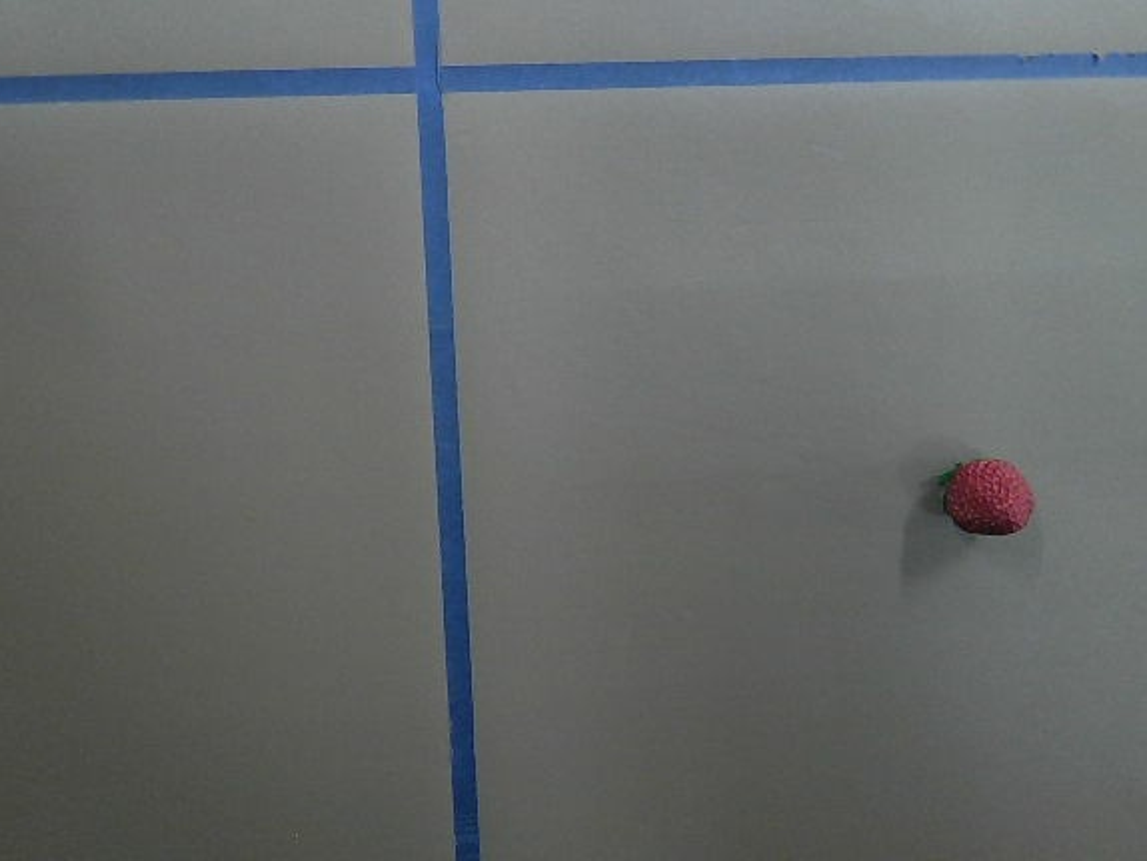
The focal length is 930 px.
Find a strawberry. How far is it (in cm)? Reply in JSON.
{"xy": [990, 500], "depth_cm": 35.0}
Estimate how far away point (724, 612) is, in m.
0.37
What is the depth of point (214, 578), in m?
0.36
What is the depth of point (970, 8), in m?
0.36
